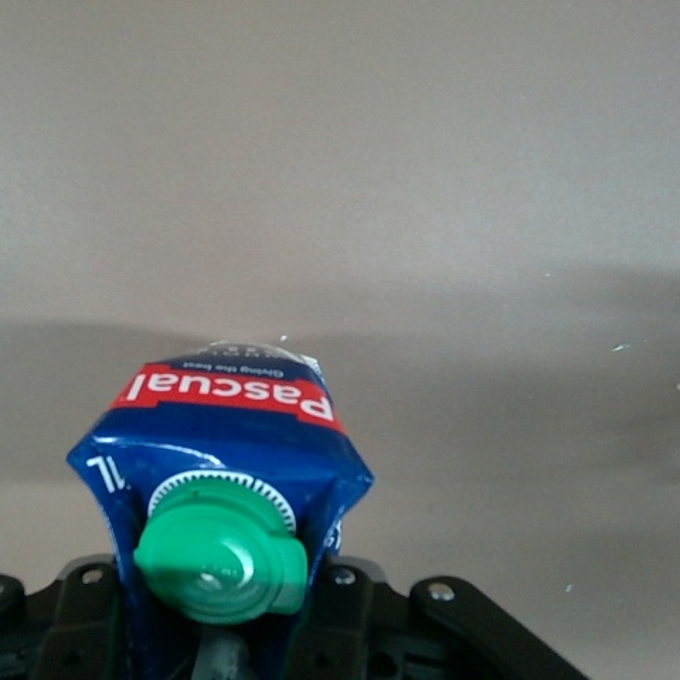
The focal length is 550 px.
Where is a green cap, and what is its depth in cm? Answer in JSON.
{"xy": [220, 558], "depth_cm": 10.6}
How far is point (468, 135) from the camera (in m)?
0.345
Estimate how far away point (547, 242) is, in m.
0.364
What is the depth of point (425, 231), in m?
0.353
